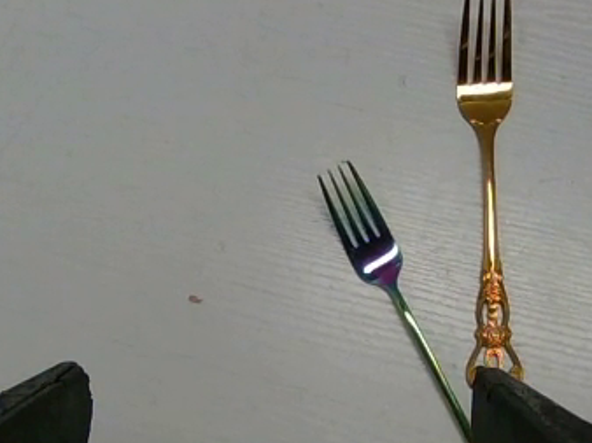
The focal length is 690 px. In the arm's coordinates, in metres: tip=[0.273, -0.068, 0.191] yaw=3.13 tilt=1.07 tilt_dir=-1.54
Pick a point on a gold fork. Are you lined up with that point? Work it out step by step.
Gold fork: at (487, 175)
Where the gripper would land if it went straight down: (321, 410)
Gap right in the image ≈ 0.083 m
Gap up in the image ≈ 0.114 m
Image right, in the arm's axes = (cos(yaw), sin(yaw)) = (cos(3.13), sin(3.13)) = (-1.000, 0.012)
Image up, in the arm's axes = (-sin(yaw), cos(yaw)) = (-0.012, -1.000)
Move = gap right × image right + gap up × image up = 0.083 × (-1.000, 0.012) + 0.114 × (-0.012, -1.000) = (-0.084, -0.113) m
Target = tip + move = (0.273, -0.068) + (-0.084, -0.113) = (0.189, -0.181) m
Length of the move = √((-0.084)² + (-0.113)²) = 0.141 m
Lined up (within 0.02 m)? 0.141 ≥ 0.02, so no
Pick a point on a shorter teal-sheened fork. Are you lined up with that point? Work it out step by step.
Shorter teal-sheened fork: at (366, 240)
Where the gripper would land if it went straight down: (321, 410)
Gap right in the image ≈ 0.023 m
Gap up in the image ≈ 0.082 m
Image right, in the arm's axes = (cos(yaw), sin(yaw)) = (cos(3.13), sin(3.13)) = (-1.000, 0.012)
Image up, in the arm's axes = (-sin(yaw), cos(yaw)) = (-0.012, -1.000)
Move = gap right × image right + gap up × image up = 0.023 × (-1.000, 0.012) + 0.082 × (-0.012, -1.000) = (-0.024, -0.082) m
Target = tip + move = (0.273, -0.068) + (-0.024, -0.082) = (0.249, -0.150) m
Length of the move = √((-0.024)² + (-0.082)²) = 0.085 m
Lined up (within 0.02 m)? 0.085 ≥ 0.02, so no
